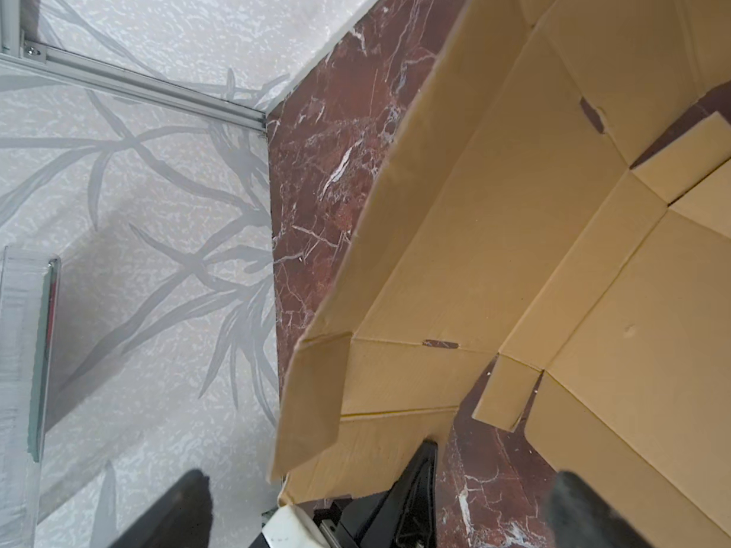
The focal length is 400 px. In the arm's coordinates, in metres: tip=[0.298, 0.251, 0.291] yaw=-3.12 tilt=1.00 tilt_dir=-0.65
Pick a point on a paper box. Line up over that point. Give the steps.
Paper box: pixel (712, 333)
Spot straight below the gripper: (695, 368)
Gap right in the image ≈ 0.009 m
Gap up in the image ≈ 0.023 m
Image right, in the arm's axes = (cos(yaw), sin(yaw)) = (cos(-3.12), sin(-3.12)) = (-1.000, -0.022)
Image up, in the arm's axes = (-sin(yaw), cos(yaw)) = (0.022, -1.000)
Move = gap right × image right + gap up × image up = 0.009 × (-1.000, -0.022) + 0.023 × (0.022, -1.000) = (-0.008, -0.023) m
Goal = tip + move = (0.298, 0.251) + (-0.008, -0.023) = (0.290, 0.228) m
Distance to move = √((-0.008)² + (-0.023)²) = 0.024 m
Lined up before the move (within 0.02 m)? 0.024 ≥ 0.02, so no
